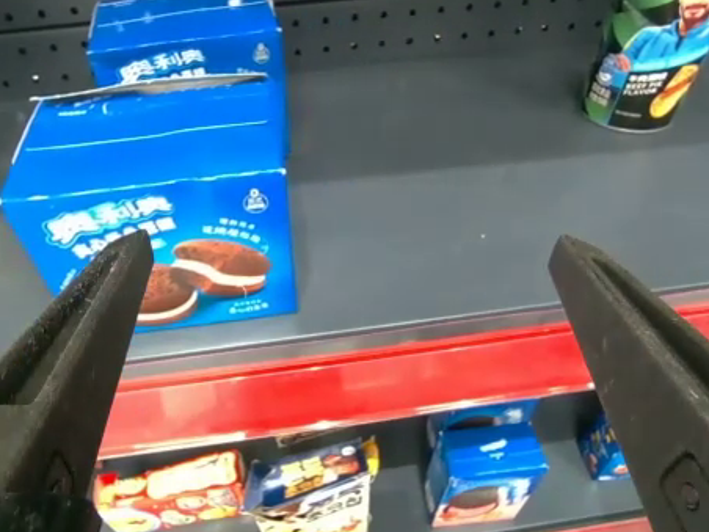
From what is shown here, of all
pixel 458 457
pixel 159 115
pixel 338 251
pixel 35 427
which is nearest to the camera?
pixel 35 427

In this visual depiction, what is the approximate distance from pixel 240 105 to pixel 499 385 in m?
0.198

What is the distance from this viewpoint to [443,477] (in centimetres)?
53.1

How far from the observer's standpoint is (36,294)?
0.266 m

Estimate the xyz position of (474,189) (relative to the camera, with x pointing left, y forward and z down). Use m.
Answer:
(-0.074, 0.331, -0.048)

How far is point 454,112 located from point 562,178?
9.6 cm

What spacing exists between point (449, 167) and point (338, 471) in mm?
336

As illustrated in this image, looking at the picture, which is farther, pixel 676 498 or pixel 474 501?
pixel 474 501

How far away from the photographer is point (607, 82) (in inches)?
14.43

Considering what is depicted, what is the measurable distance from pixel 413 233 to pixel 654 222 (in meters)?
0.144

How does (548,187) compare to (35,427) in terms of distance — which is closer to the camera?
(35,427)

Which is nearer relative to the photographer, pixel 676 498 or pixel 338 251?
pixel 676 498

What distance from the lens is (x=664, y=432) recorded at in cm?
8.8

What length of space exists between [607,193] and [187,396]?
10.95 inches

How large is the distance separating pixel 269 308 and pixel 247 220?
2.21 inches

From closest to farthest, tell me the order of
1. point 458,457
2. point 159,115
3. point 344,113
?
point 159,115 < point 344,113 < point 458,457

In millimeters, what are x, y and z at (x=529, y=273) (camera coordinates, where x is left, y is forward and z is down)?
(-94, 286, 4)

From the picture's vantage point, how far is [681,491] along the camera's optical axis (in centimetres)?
8.4

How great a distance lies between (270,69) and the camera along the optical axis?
0.959 feet

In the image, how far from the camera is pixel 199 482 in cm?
51.0

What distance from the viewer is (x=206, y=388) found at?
0.251 m

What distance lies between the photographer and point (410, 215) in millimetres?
314

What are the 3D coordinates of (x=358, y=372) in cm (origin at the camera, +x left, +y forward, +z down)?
(-0.1, 26.4, 5.5)
